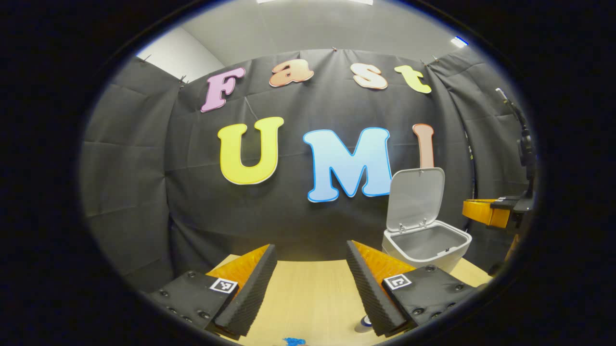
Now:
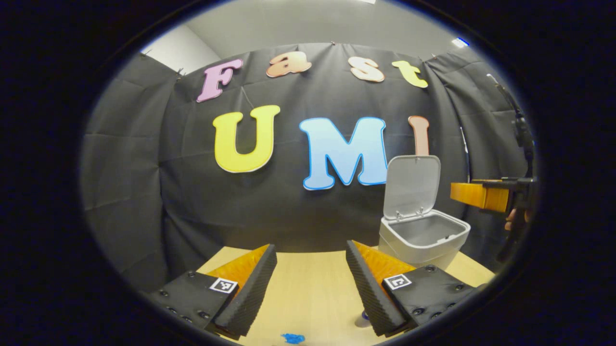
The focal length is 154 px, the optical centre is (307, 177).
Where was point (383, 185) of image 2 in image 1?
[386, 197]
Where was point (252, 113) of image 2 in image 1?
[256, 125]
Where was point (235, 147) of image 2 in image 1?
[240, 159]
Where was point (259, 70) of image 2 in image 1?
[261, 79]
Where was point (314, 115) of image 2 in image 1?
[318, 127]
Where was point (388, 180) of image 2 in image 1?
[391, 193]
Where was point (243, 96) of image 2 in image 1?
[247, 107]
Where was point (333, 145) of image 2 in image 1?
[337, 157]
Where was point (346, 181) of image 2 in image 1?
[350, 193]
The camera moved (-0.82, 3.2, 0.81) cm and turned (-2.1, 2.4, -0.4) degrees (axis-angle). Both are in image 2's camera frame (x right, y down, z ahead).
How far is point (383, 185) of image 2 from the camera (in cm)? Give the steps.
Same point in image 1: (386, 197)
Lens distortion: too large to triangulate
Depth ≈ 61.4 cm
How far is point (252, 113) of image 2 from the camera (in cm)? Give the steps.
Same point in image 1: (256, 125)
Lens distortion: too large to triangulate
Depth ≈ 61.8 cm
